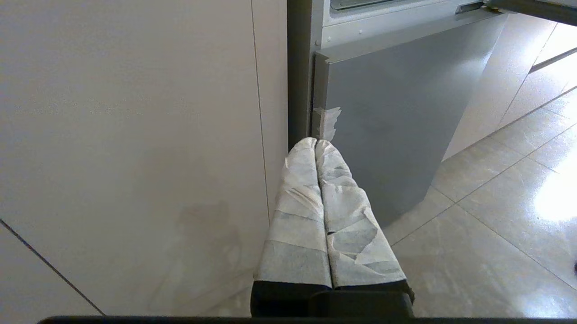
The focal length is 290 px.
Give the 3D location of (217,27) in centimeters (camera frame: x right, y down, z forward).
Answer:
(-12.5, -23.5, 50.3)

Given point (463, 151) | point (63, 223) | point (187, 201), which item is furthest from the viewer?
point (463, 151)

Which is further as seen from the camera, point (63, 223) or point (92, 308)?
point (92, 308)

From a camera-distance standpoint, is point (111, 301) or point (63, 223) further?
point (111, 301)

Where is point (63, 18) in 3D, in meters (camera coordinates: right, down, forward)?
(-0.304, -0.194, 0.389)

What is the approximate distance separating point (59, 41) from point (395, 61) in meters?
0.627

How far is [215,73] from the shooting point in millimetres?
551

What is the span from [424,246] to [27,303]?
124.8 cm

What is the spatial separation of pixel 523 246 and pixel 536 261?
2.56 inches

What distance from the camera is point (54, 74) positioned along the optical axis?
1.375 ft

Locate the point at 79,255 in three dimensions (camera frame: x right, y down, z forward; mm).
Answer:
(-452, 198, 620)

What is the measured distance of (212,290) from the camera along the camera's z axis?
96.8 cm

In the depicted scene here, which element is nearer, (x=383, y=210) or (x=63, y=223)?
(x=63, y=223)

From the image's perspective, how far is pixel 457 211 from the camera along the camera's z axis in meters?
1.307

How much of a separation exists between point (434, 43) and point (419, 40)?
0.220 feet

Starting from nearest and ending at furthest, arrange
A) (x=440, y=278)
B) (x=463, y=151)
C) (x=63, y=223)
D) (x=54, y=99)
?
(x=54, y=99), (x=63, y=223), (x=440, y=278), (x=463, y=151)

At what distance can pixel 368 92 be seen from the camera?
68.3 centimetres

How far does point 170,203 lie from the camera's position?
670mm

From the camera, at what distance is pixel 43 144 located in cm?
46.3

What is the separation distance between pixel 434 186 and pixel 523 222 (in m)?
0.385

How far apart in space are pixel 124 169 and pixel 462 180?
1.454m

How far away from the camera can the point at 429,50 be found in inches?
28.19

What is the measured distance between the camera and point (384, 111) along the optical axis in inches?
29.98
